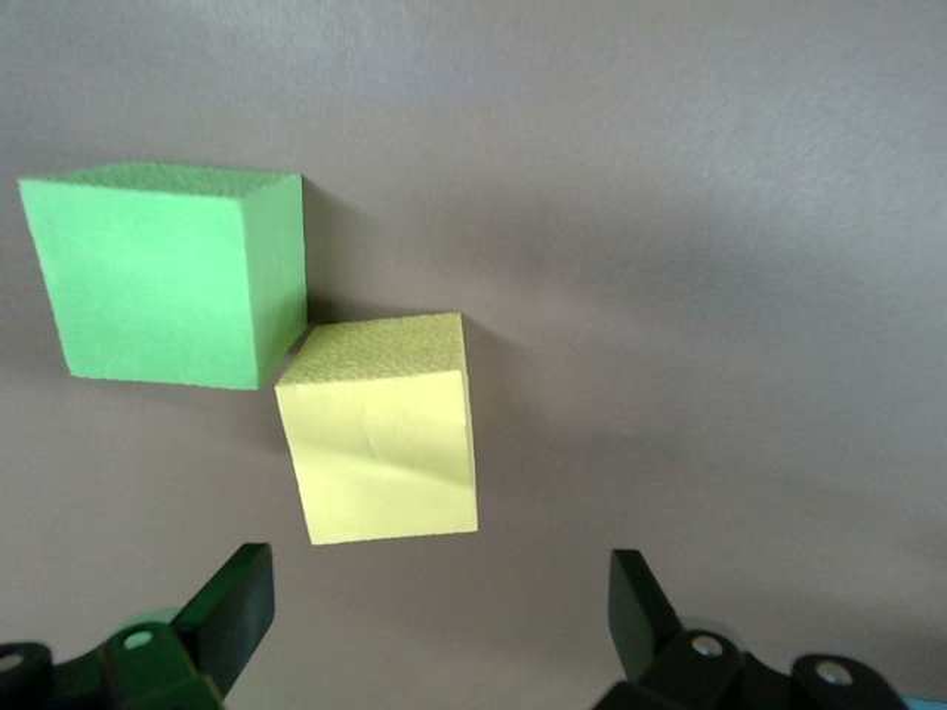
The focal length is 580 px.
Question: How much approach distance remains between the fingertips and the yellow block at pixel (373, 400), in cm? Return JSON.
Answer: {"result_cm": 2.3}

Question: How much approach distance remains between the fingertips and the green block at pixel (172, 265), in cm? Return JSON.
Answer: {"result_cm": 0.8}

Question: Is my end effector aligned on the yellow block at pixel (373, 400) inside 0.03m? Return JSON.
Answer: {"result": false}

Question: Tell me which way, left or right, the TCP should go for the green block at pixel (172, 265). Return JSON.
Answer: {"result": "left"}

